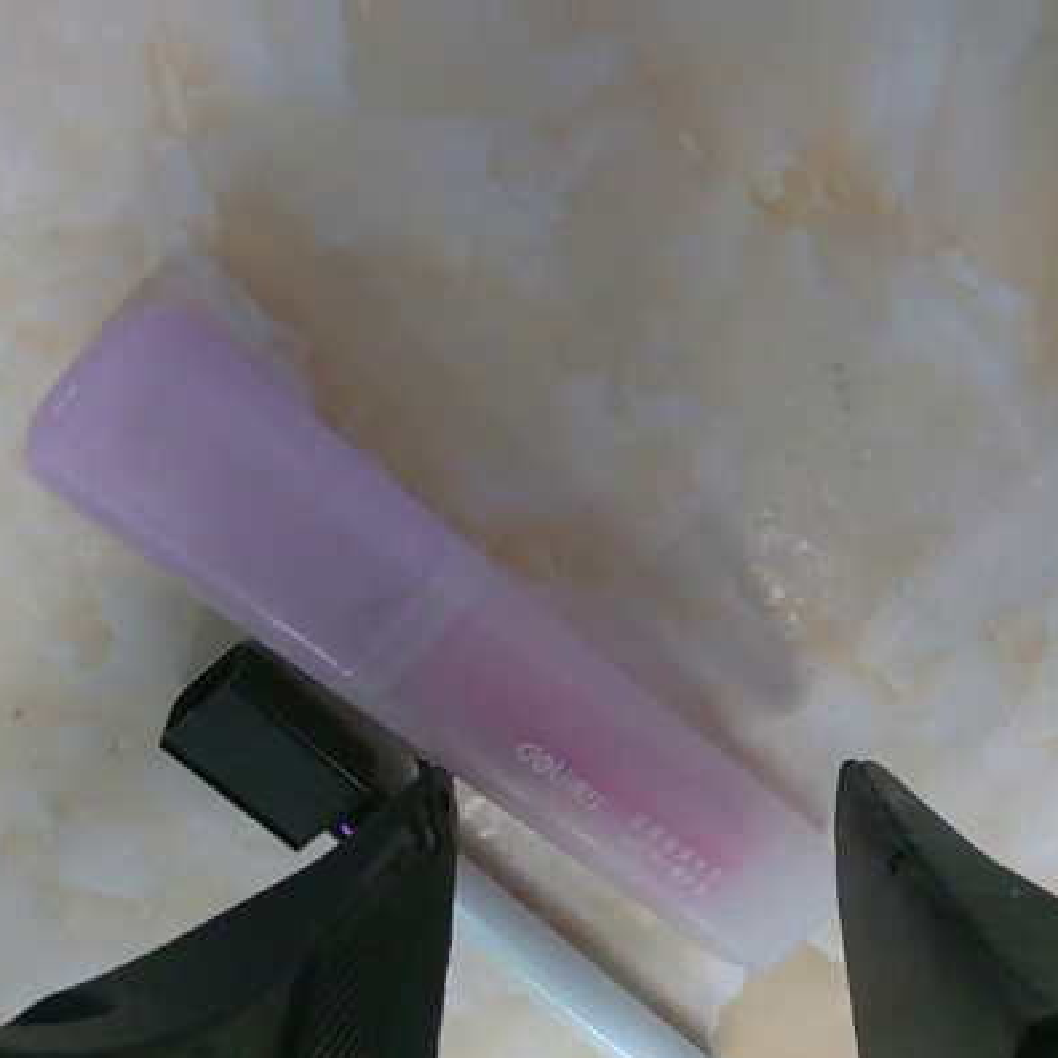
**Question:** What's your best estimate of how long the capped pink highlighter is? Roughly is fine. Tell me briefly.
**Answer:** Somewhere around 12 centimetres.

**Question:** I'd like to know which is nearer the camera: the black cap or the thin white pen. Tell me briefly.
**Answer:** The closer one is the black cap.

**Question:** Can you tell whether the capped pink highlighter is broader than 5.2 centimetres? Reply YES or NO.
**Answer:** NO.

